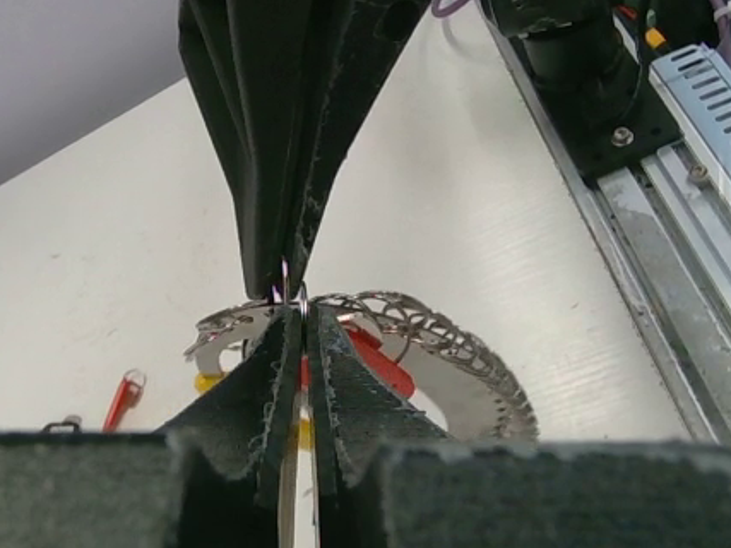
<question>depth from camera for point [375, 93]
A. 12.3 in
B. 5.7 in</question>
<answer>B.</answer>
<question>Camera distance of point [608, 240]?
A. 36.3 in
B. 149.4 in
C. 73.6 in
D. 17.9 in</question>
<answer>D.</answer>
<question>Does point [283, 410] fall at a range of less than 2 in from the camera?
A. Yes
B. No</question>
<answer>B.</answer>
